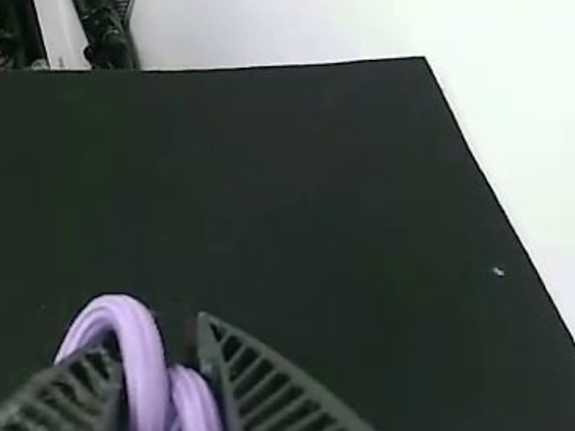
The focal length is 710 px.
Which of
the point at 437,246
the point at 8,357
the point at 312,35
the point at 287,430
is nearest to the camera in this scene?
the point at 287,430

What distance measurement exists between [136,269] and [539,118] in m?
0.25

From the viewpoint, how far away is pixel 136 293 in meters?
0.37

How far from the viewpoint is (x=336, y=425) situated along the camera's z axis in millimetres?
99

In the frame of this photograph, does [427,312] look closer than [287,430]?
No

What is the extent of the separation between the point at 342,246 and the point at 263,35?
0.38 m

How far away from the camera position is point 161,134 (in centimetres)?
41.9

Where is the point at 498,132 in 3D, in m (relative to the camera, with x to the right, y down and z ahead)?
(0.134, -0.053, 0.470)

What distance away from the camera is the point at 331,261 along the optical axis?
41.2 cm

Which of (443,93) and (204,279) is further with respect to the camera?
(443,93)

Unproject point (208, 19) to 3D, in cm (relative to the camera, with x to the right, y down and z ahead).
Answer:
(-9.5, -23.6, 85.2)

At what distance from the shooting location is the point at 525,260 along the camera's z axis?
452mm

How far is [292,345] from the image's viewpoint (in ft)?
1.25

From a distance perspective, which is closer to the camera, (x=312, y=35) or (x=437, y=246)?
(x=437, y=246)

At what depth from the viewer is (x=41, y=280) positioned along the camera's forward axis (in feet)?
1.17

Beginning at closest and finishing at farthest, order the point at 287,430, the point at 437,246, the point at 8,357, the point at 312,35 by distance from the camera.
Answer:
the point at 287,430
the point at 8,357
the point at 437,246
the point at 312,35

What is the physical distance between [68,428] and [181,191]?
31.5 centimetres

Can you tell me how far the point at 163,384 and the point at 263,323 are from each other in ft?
0.90

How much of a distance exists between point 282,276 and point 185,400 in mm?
288

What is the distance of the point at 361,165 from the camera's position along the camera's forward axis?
0.45m

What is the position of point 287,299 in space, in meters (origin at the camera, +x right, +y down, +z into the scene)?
(0.000, 0.046, 0.393)

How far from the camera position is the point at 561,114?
0.42 metres

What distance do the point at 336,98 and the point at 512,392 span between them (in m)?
0.21
